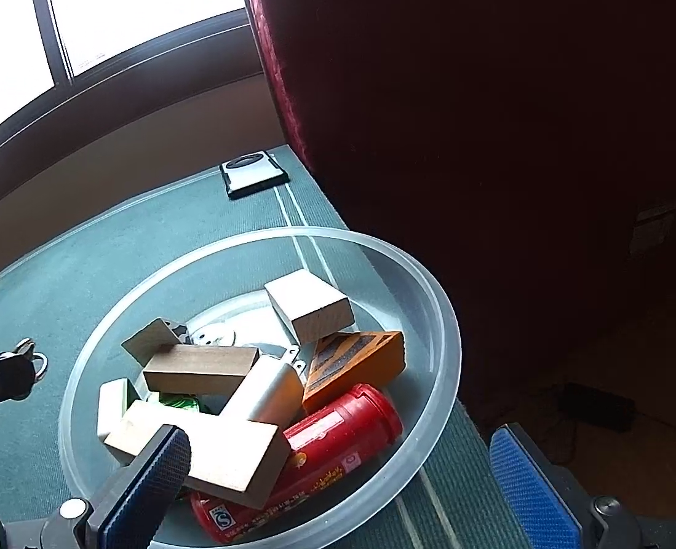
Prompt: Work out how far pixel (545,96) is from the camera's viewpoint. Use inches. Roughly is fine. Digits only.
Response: 21

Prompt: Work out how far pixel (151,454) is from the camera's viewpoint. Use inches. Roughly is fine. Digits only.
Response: 3

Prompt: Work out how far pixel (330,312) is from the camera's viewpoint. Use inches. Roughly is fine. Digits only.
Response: 7

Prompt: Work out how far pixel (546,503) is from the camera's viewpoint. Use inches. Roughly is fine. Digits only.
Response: 3

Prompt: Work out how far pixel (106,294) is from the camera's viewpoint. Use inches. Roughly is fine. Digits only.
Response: 13

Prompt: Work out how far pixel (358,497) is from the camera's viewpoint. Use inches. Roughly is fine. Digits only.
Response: 4

